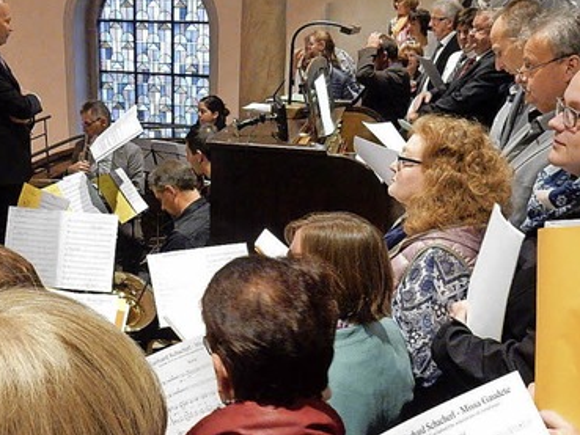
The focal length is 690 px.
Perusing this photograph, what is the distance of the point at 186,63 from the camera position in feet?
31.4

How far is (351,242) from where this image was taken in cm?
161

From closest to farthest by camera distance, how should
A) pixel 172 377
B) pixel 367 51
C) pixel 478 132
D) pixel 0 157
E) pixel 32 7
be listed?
1. pixel 172 377
2. pixel 478 132
3. pixel 0 157
4. pixel 367 51
5. pixel 32 7

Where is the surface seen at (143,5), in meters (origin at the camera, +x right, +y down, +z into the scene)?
(-2.03, -2.94, 9.39)

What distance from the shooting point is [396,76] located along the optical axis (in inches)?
177

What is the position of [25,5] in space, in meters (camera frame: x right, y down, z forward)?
(-3.45, -2.77, 8.73)

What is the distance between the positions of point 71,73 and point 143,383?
29.5 feet

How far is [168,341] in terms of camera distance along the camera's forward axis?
229 centimetres

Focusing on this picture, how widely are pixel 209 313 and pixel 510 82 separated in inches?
100.0

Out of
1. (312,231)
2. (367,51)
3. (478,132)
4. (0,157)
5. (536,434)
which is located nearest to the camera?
(536,434)

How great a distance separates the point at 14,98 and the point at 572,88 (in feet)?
10.3

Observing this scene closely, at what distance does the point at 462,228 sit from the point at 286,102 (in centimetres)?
265

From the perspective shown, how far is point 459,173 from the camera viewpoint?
191 centimetres

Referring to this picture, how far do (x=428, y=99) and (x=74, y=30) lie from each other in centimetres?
647

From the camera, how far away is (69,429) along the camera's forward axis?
24.4 inches

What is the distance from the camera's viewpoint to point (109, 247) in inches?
91.9

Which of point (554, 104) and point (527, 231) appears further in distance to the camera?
point (554, 104)

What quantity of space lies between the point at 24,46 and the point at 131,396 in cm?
920

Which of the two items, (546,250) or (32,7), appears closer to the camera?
(546,250)

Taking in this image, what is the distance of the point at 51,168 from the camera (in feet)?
24.6

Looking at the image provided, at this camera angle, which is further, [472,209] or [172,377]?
[472,209]

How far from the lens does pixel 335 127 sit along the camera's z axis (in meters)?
3.48

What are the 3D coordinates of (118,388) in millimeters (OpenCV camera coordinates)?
(-168, 168, 662)
